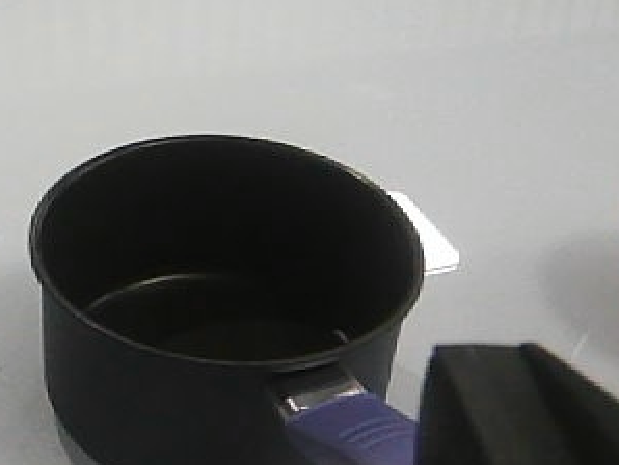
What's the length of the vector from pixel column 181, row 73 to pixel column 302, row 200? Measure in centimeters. 28.5
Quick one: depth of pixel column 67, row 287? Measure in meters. 0.487
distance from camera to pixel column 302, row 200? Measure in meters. 0.511
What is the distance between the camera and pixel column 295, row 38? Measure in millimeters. 833
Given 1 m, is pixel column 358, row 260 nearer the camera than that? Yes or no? Yes
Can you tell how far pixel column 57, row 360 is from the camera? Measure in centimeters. 42.7
